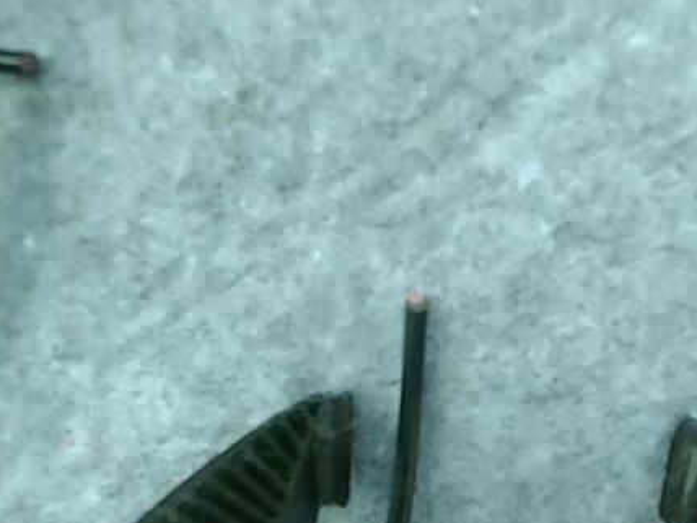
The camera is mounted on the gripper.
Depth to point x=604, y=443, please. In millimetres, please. 110
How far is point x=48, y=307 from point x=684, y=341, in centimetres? 10
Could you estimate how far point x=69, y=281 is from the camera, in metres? 0.12
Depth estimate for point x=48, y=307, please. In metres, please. 0.12
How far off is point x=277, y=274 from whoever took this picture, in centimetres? 11
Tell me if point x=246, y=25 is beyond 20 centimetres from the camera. No
